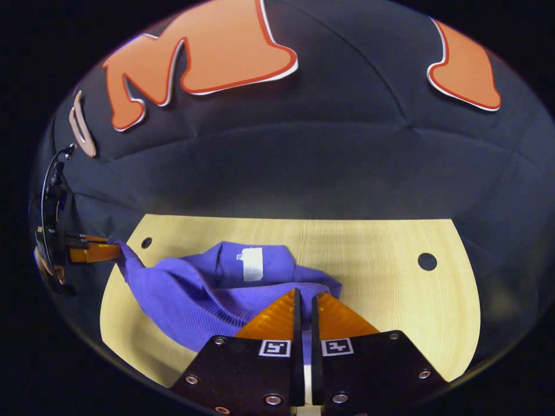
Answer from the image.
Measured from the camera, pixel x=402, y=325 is 0.222 metres away.
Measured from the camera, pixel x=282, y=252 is 0.402 metres away.
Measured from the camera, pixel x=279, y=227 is 0.484 metres away.
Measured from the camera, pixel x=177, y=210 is 0.529 metres away.
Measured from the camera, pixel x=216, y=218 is 0.551 metres away.
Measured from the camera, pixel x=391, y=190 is 0.318 metres away.
